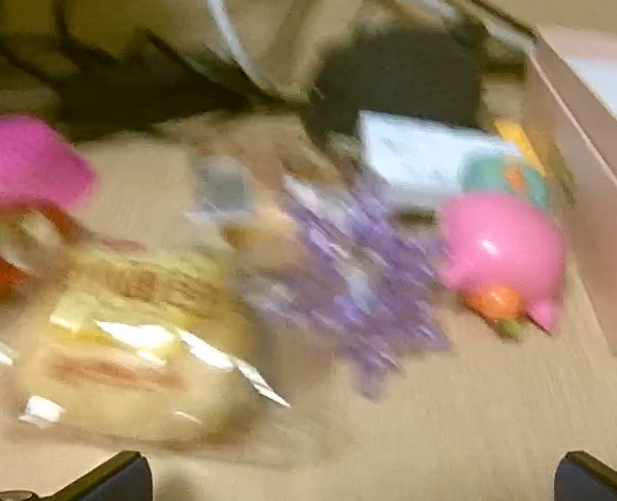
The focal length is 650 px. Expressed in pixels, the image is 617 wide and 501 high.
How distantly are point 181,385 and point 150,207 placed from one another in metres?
0.153

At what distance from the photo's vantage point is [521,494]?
16.4 centimetres

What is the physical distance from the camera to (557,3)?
407mm

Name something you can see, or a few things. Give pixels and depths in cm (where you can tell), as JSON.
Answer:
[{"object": "purple spiky ornament", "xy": [358, 283]}, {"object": "wrapped bun", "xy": [140, 361], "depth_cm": 16.9}, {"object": "small white box", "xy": [428, 156], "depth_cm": 29.0}, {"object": "pink pig toy", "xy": [502, 252], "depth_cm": 22.2}, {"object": "pink mesh scoop", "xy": [0, 169]}]

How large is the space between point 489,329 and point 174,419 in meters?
0.116

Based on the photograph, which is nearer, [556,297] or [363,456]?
[363,456]

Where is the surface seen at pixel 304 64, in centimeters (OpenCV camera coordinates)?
(-0.4, -12.8, 44.0)

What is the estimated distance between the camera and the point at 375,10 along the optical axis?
41.8 centimetres

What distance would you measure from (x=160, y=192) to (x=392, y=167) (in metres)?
0.114

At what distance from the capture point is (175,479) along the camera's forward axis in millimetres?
170

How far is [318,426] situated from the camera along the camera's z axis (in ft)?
0.616

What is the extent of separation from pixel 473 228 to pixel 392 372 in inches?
2.35

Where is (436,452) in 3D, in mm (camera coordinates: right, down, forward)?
(36, 57, 178)

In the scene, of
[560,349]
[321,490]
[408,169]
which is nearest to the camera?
[321,490]

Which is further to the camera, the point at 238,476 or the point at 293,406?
the point at 293,406

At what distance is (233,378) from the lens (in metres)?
0.174

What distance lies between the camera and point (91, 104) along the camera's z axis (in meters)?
0.368

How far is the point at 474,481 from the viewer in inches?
6.64
